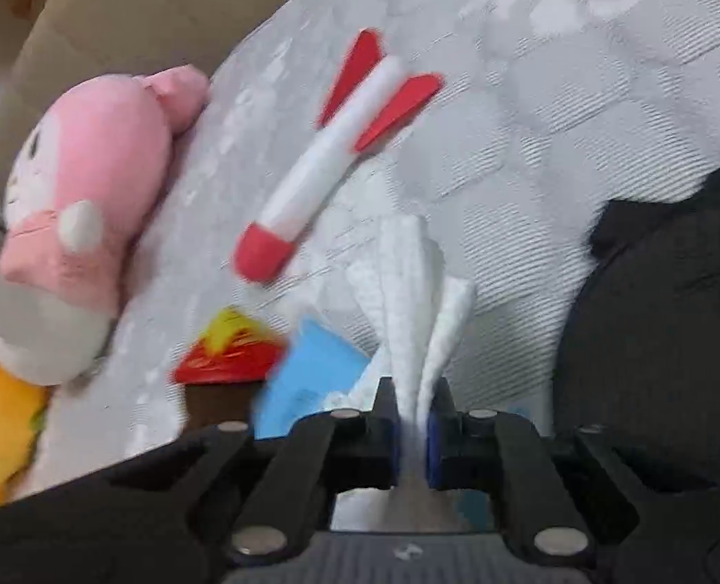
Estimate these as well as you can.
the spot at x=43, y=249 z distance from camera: 0.463 meters
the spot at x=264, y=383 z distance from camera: 0.227 meters
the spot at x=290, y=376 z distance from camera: 0.184 meters
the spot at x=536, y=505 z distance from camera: 0.063 meters
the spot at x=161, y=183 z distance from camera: 0.589 meters
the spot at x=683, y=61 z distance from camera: 0.171 meters
